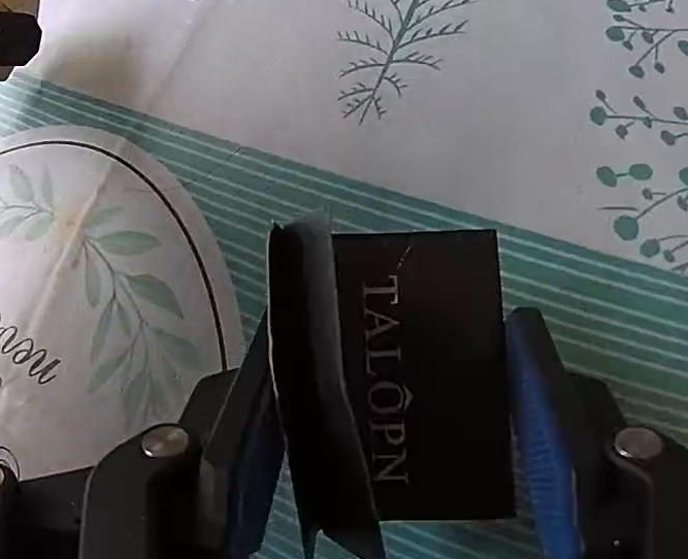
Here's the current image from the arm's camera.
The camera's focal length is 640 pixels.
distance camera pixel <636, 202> Roughly 16 centimeters.
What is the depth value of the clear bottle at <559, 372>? No clear bottle in view, so I can't say.
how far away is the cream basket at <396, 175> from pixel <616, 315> I can't see the cream basket here.
